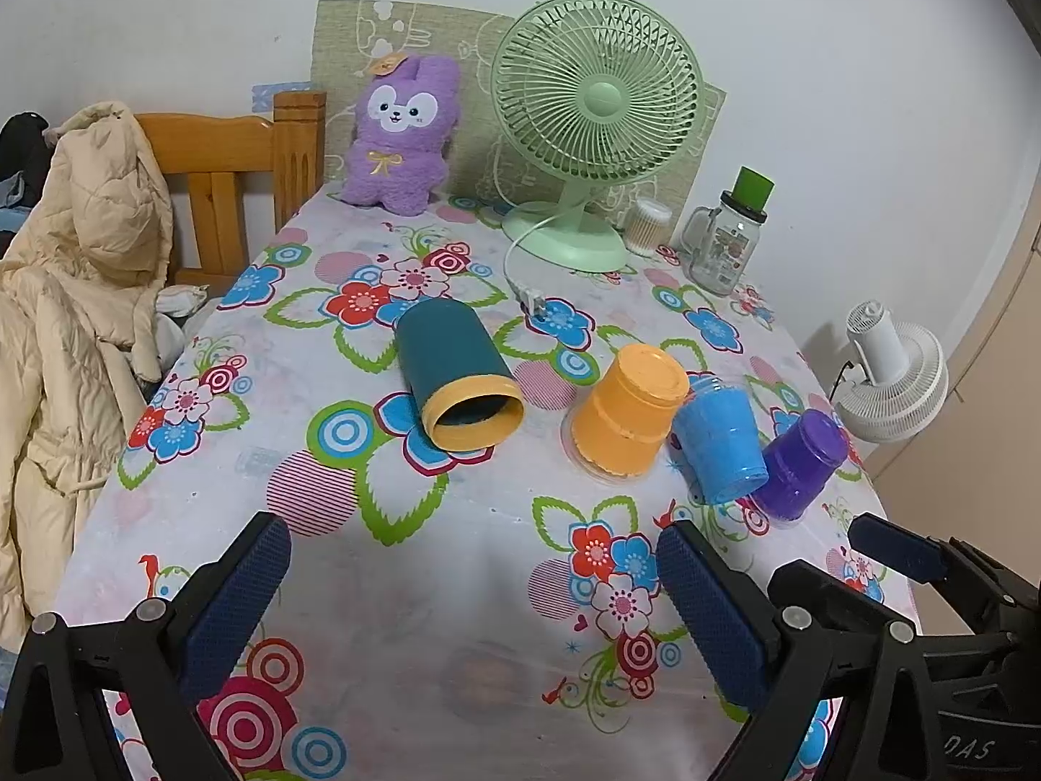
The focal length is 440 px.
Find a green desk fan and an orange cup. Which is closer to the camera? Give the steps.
Green desk fan: at (591, 125), depth ≈ 36.5 cm
Orange cup: at (631, 416), depth ≈ 26.7 cm
Compare the depths: 26.7 < 36.5
Closer to the camera: orange cup
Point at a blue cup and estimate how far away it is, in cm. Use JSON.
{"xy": [720, 445], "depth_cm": 27.4}
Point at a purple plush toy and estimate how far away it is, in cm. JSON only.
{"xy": [400, 135], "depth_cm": 48.0}
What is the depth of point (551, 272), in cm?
50.0
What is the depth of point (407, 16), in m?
0.439
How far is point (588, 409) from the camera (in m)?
0.297
